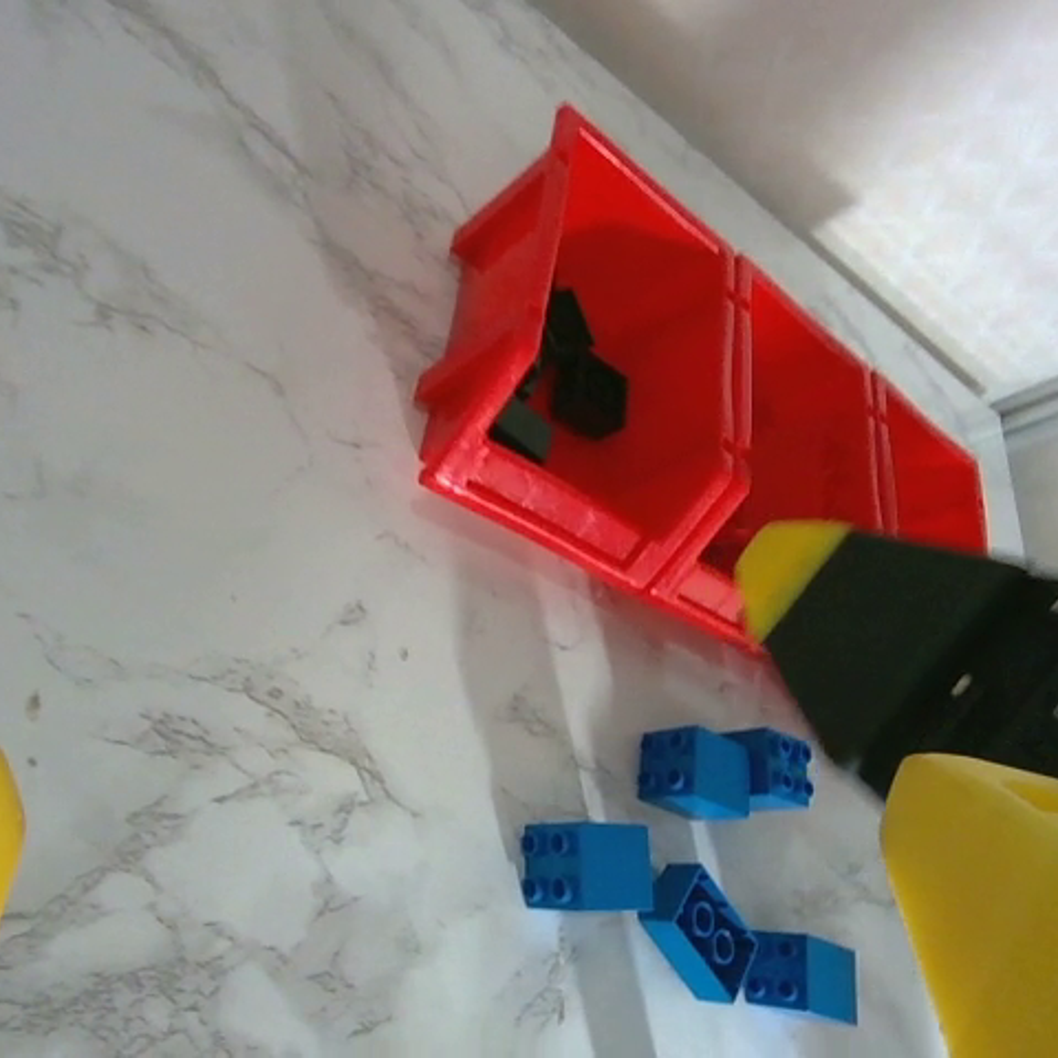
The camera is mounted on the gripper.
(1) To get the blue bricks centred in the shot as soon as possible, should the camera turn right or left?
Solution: right
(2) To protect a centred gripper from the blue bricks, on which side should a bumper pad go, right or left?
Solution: right
